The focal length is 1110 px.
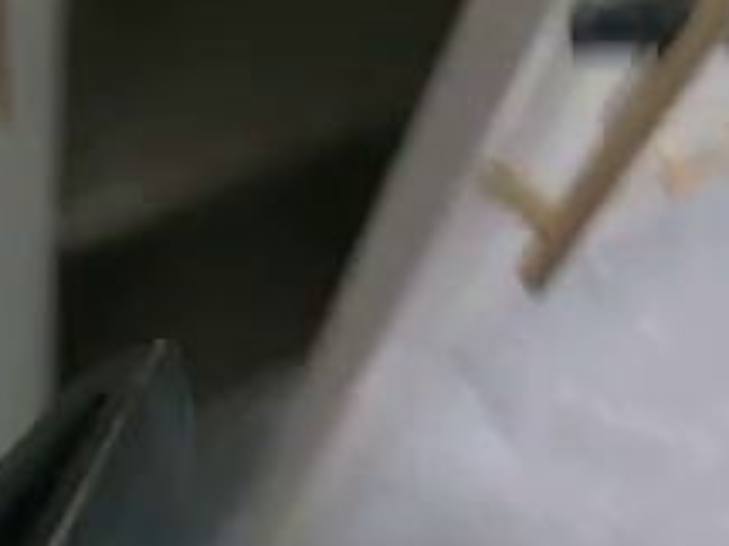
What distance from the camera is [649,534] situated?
3.152ft

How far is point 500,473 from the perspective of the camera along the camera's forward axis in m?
0.953

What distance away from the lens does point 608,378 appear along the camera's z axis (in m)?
1.030

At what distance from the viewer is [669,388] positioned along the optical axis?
104.1cm

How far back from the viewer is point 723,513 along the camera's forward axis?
39.05 inches
